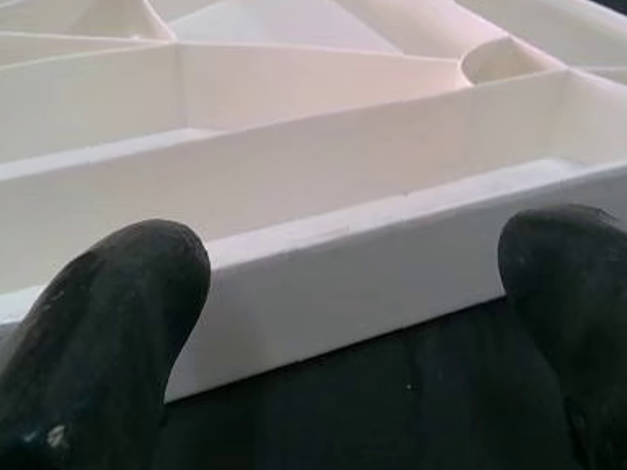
nearest pick (the surface at 626,257, the surface at 273,128):
The surface at 626,257
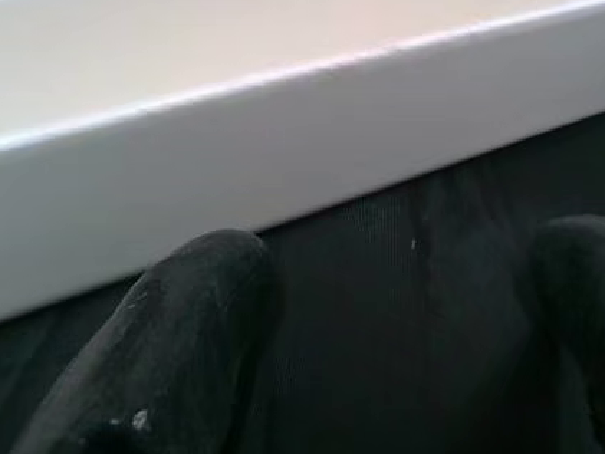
nearest pick (the surface at 89,160, the surface at 496,59):
The surface at 89,160
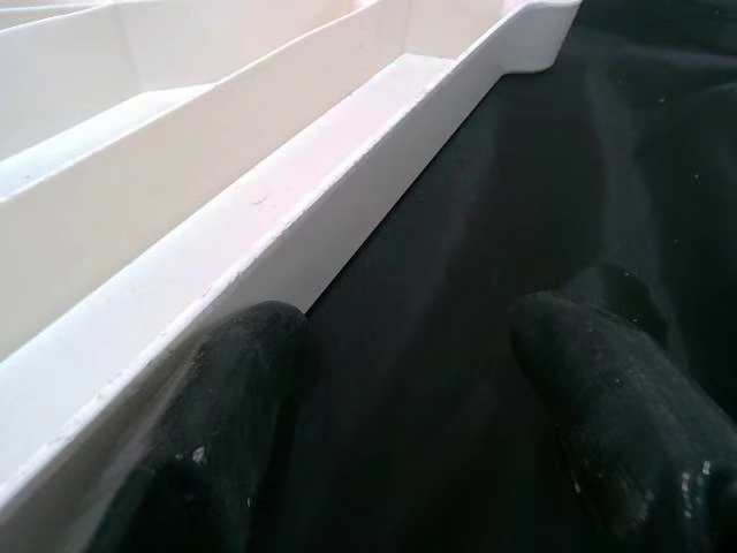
nearest pick (the surface at 637,341, the surface at 290,266):
The surface at 637,341
